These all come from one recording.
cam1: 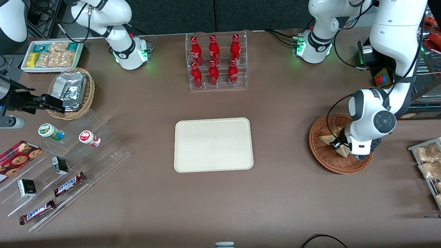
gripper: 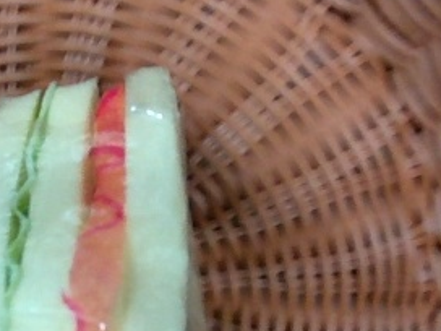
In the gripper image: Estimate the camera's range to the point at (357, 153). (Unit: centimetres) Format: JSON {"result_cm": 17.9}
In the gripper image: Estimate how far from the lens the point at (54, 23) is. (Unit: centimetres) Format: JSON {"result_cm": 17.2}
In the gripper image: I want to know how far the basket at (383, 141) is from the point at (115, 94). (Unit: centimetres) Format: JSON {"result_cm": 7.7}
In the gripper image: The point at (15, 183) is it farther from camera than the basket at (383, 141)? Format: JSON {"result": false}
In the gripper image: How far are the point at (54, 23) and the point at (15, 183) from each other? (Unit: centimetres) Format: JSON {"result_cm": 6.4}
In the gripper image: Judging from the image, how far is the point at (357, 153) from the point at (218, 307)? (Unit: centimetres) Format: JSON {"result_cm": 5.9}
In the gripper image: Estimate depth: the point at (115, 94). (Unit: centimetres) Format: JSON {"result_cm": 14.2}
